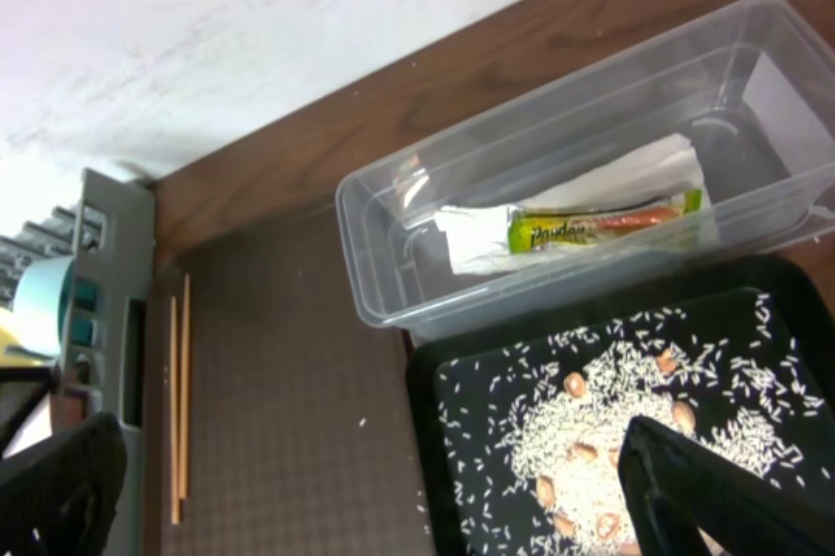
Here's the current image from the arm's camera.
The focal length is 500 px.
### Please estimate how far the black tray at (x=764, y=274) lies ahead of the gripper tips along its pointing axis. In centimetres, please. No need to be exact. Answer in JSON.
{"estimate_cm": 24}

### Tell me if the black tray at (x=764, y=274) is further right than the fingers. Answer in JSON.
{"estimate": true}

